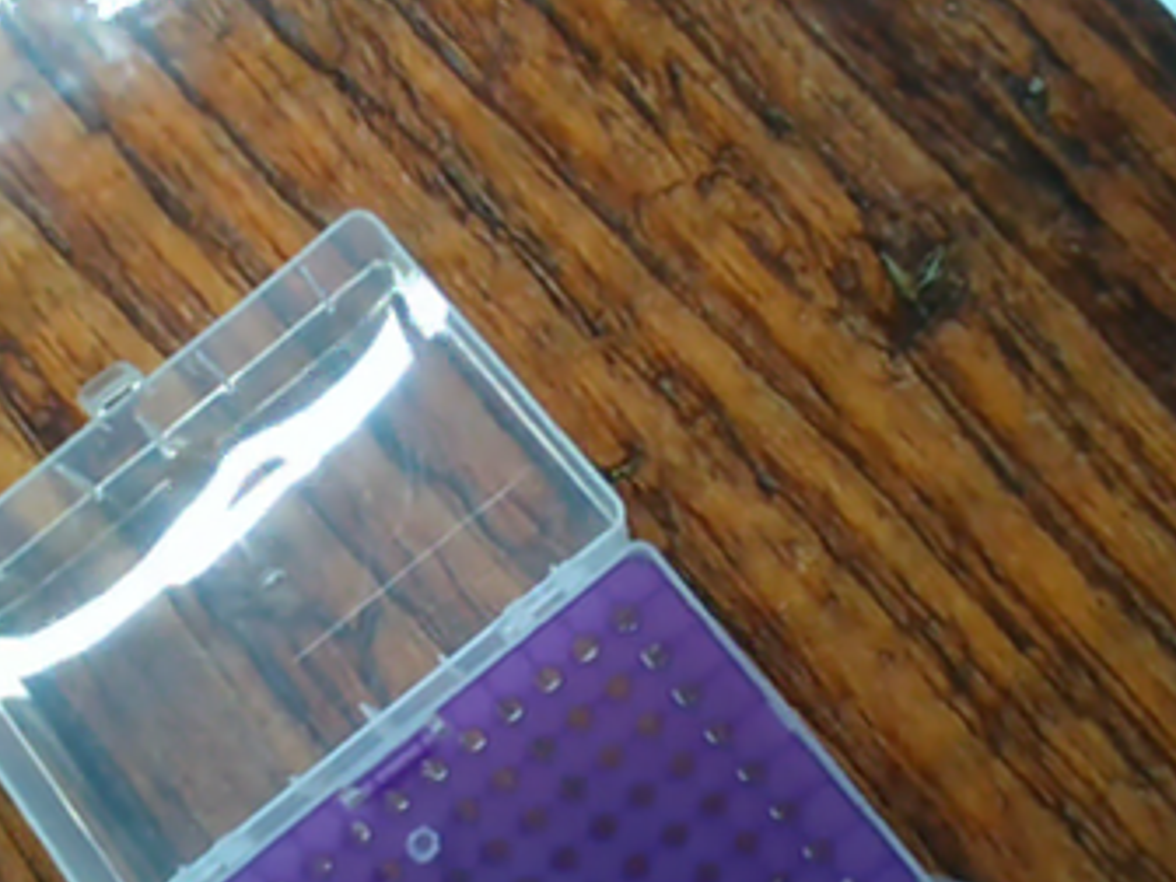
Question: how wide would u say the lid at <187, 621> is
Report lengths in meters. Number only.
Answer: 0.14

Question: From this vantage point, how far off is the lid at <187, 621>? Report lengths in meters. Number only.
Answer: 0.33

